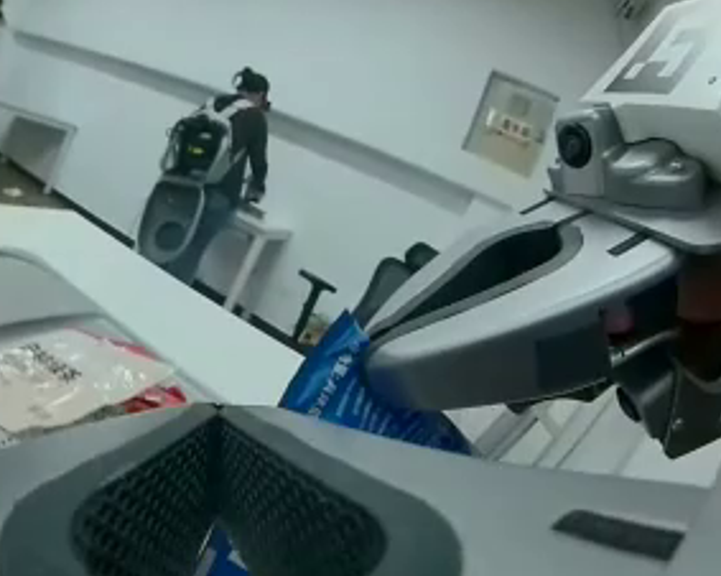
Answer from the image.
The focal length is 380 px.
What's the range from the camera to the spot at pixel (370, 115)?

It's about 235cm away.

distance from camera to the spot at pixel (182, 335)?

Roughly 47cm from the viewpoint.

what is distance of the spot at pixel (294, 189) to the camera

253cm, roughly.

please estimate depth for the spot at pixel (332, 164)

250cm.

